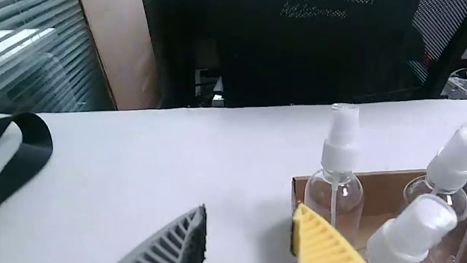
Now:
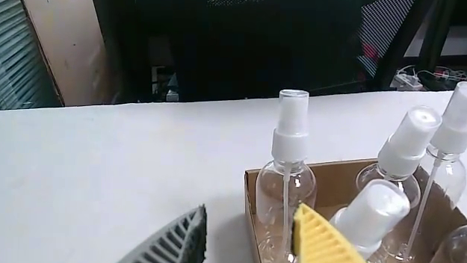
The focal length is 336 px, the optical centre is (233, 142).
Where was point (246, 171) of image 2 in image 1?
[294, 178]
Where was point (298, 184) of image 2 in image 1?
[346, 193]
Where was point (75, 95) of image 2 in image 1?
[126, 97]
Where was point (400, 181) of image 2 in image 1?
[448, 194]
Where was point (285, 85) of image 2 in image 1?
[333, 93]
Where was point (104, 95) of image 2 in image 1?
[152, 97]
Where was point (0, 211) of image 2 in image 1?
[69, 204]
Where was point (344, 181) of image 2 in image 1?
[391, 191]
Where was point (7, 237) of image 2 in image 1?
[75, 228]
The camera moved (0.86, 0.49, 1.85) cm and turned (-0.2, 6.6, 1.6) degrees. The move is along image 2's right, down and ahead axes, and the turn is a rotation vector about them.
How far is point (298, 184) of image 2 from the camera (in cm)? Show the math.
Match in image 1: (346, 193)
Lens distortion: small
Corrected for the turn = (346, 193) rotated by (0.2, -6.6, -1.6) degrees = (306, 188)
Parallax in x = 306 - 298 = 8 px, too small to triangulate
Depth: about 23.1 cm
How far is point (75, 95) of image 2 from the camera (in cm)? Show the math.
Match in image 1: (126, 97)
Lens distortion: small
Corrected for the turn = (126, 97) rotated by (0.2, -6.6, -1.6) degrees = (80, 97)
Parallax in x = 80 - 75 = 5 px, too small to triangulate
Depth: about 123.1 cm
